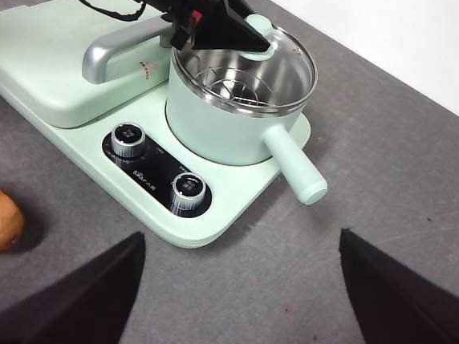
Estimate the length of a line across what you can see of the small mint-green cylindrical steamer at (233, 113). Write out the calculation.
Physical size ≈ 15.0 cm
Edge pixels: (167, 119), (303, 107)
Apparent size = √((303 - 167)² + (119 - 107)²) = 137 px
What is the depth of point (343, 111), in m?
0.606
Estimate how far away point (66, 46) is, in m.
0.402
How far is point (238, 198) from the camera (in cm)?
38.0
